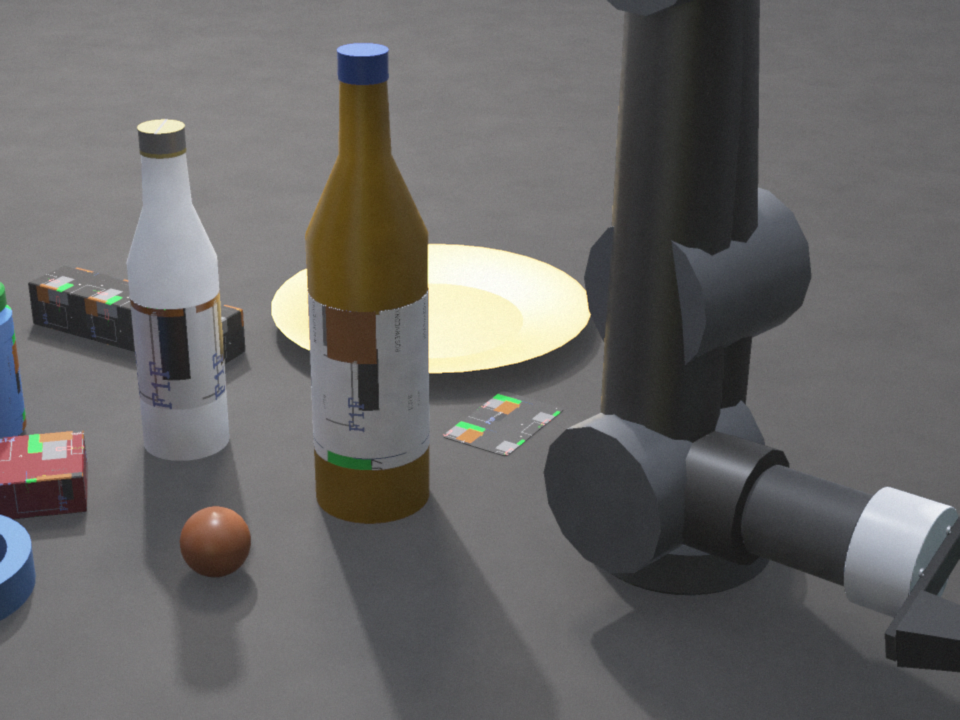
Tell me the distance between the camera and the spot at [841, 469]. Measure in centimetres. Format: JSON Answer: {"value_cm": 106.0}
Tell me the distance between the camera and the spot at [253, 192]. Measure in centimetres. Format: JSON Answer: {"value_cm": 156.4}
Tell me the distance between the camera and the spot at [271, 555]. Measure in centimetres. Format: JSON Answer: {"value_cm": 95.5}
